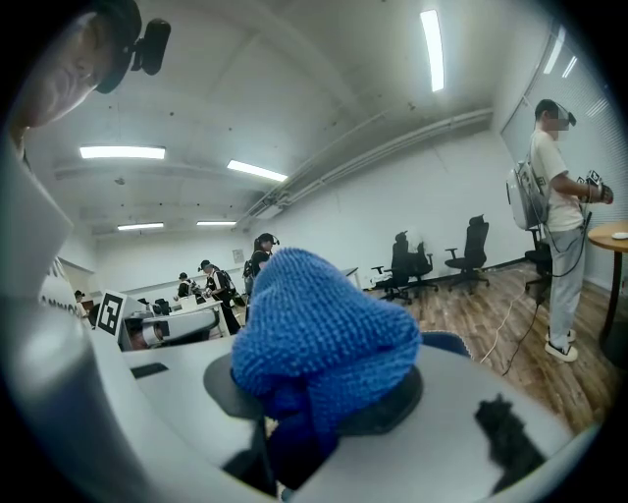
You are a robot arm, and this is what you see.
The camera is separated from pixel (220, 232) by 17 ft.
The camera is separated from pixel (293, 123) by 8 ft.
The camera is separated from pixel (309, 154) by 11 ft.
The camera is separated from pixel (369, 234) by 11 ft.
